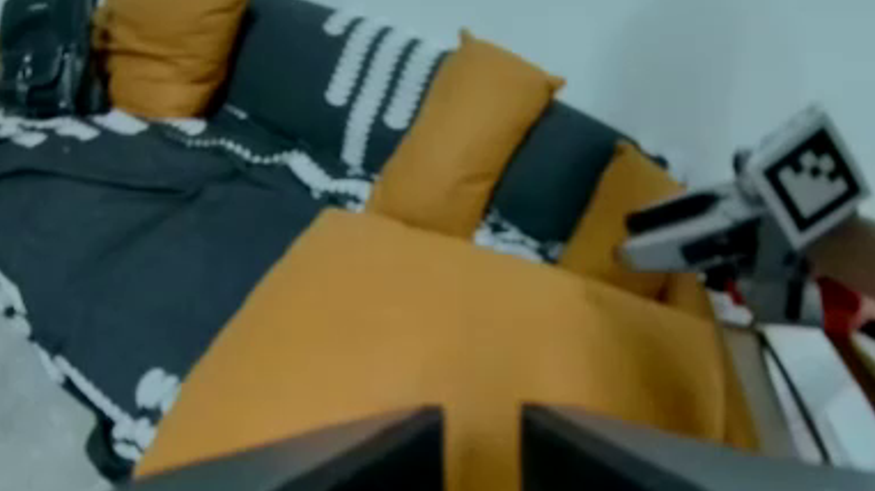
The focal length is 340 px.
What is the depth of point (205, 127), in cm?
57.2
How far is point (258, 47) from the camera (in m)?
0.608
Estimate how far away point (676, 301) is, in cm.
48.4
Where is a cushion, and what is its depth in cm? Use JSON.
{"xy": [488, 95], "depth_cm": 49.3}
